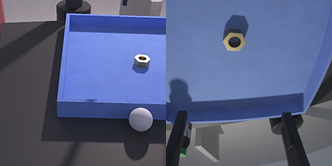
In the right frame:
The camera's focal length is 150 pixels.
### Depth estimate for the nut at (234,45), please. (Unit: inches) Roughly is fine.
7 inches.

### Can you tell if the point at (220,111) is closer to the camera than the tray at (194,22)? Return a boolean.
False

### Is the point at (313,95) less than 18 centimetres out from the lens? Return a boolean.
False

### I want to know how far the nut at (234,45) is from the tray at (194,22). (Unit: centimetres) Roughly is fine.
6 centimetres.

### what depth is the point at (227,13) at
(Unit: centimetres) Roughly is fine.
16 centimetres.

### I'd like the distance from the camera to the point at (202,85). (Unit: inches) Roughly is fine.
10 inches.

